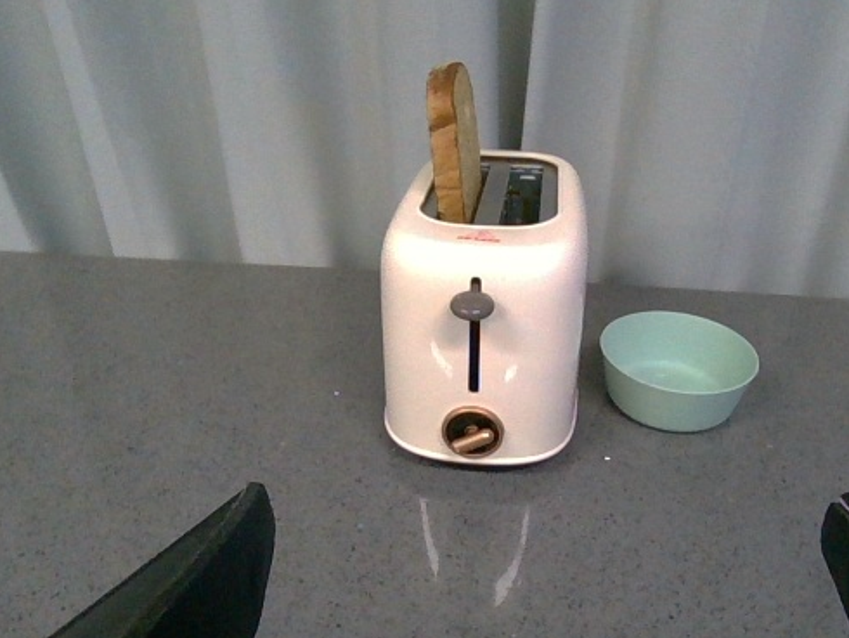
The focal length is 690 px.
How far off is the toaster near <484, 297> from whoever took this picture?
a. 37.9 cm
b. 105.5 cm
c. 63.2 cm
a
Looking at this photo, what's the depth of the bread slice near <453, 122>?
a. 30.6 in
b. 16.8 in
b
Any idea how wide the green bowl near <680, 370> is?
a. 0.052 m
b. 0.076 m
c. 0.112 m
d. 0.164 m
c
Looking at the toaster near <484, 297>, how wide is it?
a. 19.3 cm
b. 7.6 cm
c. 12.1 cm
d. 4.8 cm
c
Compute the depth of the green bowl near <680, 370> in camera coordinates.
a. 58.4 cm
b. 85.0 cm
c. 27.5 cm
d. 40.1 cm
a
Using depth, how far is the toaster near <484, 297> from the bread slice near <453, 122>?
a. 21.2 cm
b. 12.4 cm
b
